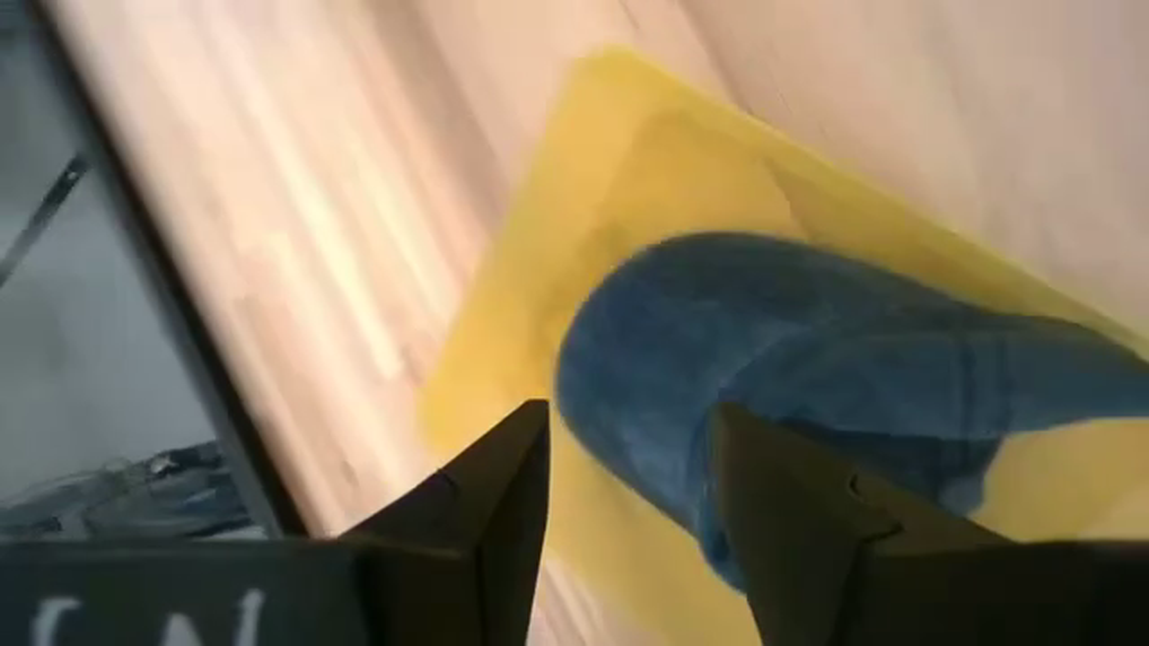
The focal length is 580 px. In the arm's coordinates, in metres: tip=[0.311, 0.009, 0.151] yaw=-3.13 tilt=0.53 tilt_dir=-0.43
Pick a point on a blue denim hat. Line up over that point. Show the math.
Blue denim hat: at (744, 320)
Where the gripper would land: (747, 352)
Error right in the image ≈ -0.004 m
Error up in the image ≈ 0.009 m
Image right, in the arm's axes = (cos(yaw), sin(yaw)) = (cos(-3.13), sin(-3.13)) = (-1.000, -0.012)
Image up, in the arm's axes = (-sin(yaw), cos(yaw)) = (0.012, -1.000)
Move = error right × image right + error up × image up = -0.004 × (-1.000, -0.012) + 0.009 × (0.012, -1.000) = (0.004, -0.009) m
Target = tip + move = (0.311, 0.009) + (0.004, -0.009) = (0.315, 0.000) m
Length of the move = √(0.004² + (-0.009)²) = 0.010 m
Lined up before the move (within 0.02 m)? 0.010 < 0.02, so yes
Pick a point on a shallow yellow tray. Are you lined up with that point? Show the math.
Shallow yellow tray: at (659, 167)
Where the gripper would land: (747, 352)
Error right in the image ≈ -0.054 m
Error up in the image ≈ 0.072 m
Image right, in the arm's axes = (cos(yaw), sin(yaw)) = (cos(-3.13), sin(-3.13)) = (-1.000, -0.012)
Image up, in the arm's axes = (-sin(yaw), cos(yaw)) = (0.012, -1.000)
Move = error right × image right + error up × image up = -0.054 × (-1.000, -0.012) + 0.072 × (0.012, -1.000) = (0.055, -0.071) m
Target = tip + move = (0.311, 0.009) + (0.055, -0.071) = (0.366, -0.062) m
Length of the move = √(0.055² + (-0.071)²) = 0.090 m
Lined up (within 0.02 m)? 0.090 ≥ 0.02, so no
